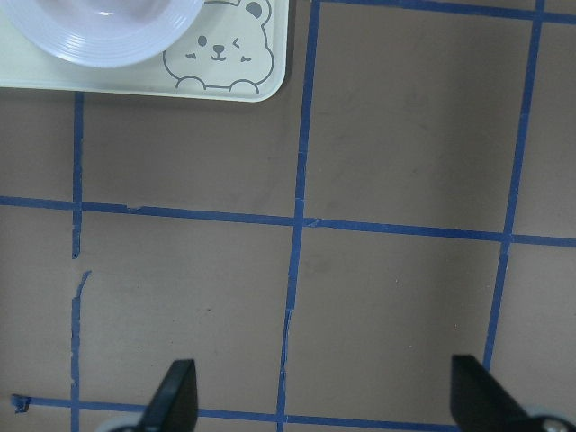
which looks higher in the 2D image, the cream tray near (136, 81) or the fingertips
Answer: The cream tray near (136, 81).
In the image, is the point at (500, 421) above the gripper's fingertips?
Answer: No.
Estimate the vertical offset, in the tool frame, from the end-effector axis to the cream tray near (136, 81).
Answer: 6.9 in up.
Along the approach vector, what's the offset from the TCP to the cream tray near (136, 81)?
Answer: 11.7 in.
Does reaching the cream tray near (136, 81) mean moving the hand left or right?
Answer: Left.
